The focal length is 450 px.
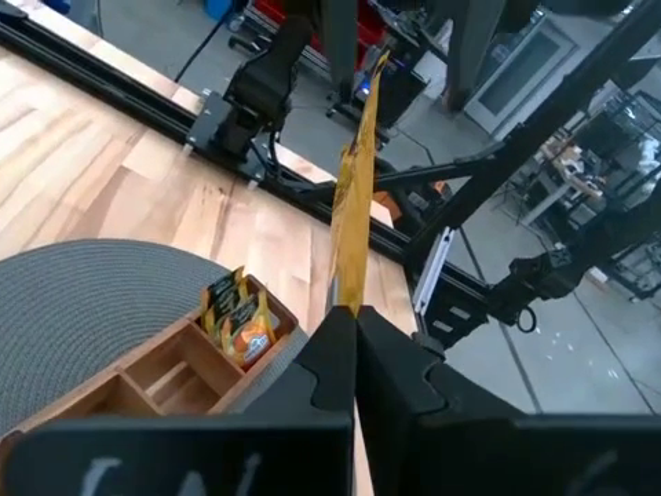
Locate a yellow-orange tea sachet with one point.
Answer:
(350, 207)

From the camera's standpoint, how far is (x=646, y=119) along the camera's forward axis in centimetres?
468.7

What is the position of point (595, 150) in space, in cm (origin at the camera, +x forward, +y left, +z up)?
(490.3, -286.2, 104.8)

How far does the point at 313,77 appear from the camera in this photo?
4348mm

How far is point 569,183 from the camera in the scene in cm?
481.0

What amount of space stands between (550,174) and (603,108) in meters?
0.856

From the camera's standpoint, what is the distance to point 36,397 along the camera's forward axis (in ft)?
1.000

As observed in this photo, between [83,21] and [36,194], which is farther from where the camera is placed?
[83,21]

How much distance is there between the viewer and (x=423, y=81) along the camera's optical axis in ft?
12.519

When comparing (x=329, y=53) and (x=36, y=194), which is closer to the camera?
(x=329, y=53)

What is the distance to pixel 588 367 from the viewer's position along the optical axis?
331.6 centimetres

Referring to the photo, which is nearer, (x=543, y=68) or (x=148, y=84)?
(x=148, y=84)

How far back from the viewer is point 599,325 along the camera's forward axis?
4.169m

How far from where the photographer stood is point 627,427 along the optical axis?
35 mm

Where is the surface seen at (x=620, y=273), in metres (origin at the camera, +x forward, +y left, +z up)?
(5.221, -3.335, -0.296)

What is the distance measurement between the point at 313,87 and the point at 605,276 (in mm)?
4033

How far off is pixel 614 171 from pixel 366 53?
3015mm
